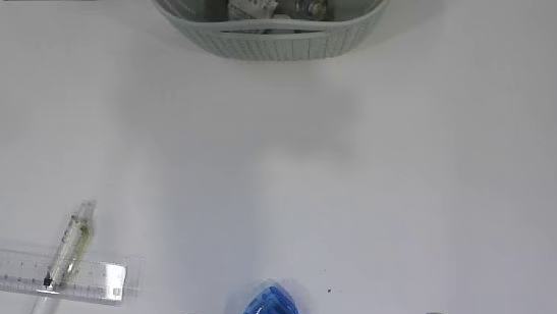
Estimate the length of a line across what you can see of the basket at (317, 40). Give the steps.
Actual size ≈ 11.5 cm
Edge pixels: (180, 30), (371, 30)
Apparent size = 371 - 180 = 191 px
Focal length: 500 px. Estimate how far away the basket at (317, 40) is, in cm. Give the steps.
Distance = focal length × actual size / apparent size = 500 × 11.5 / 191 = 30.1 cm
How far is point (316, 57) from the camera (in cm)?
34.6
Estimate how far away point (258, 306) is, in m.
0.36
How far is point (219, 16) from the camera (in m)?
0.37
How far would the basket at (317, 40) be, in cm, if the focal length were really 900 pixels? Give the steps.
Distance = focal length × actual size / apparent size = 900 × 11.5 / 191 = 54.2 cm
